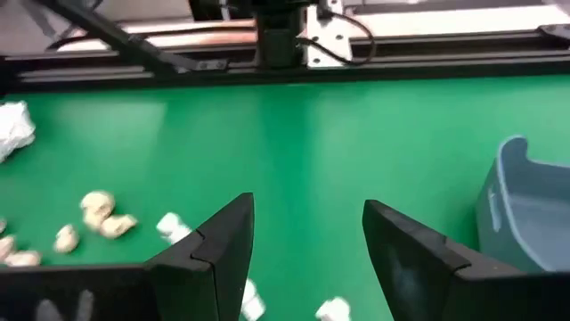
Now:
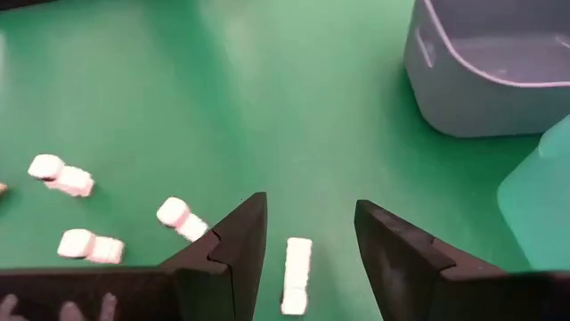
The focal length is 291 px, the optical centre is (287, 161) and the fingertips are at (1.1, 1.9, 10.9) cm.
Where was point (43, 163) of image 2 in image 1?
[166, 221]
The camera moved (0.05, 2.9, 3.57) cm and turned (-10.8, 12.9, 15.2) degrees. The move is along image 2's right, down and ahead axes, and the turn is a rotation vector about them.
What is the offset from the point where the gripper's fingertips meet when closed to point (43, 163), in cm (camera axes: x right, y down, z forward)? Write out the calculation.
Match in image 1: (166, 221)
Lens distortion: too large to triangulate
Depth by eye ≈ 14.4 cm
Right of the camera ≈ -12.3 cm
Down from the camera ≈ 0.1 cm
Offset = (right, down, depth) − fingertips = (-12.3, 0.1, 14.4) − (1.1, 1.9, 10.9) = (-13.4, -1.8, 3.5) cm
Between the fingers? no
